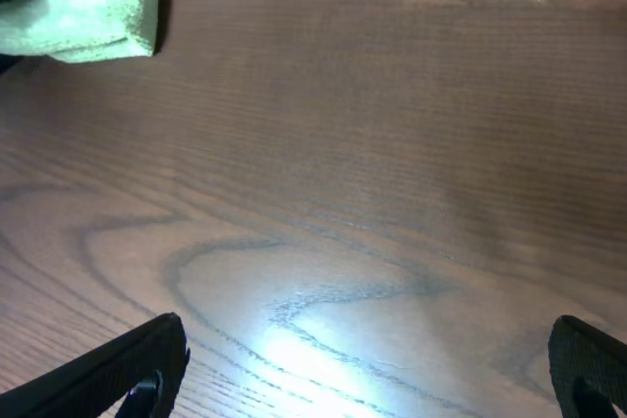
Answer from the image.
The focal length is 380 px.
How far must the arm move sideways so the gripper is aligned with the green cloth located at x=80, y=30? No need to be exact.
Left 0.22 m

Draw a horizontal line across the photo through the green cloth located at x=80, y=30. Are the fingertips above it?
No

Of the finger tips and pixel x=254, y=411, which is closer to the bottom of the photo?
Pixel x=254, y=411

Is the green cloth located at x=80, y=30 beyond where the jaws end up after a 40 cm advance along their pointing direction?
No

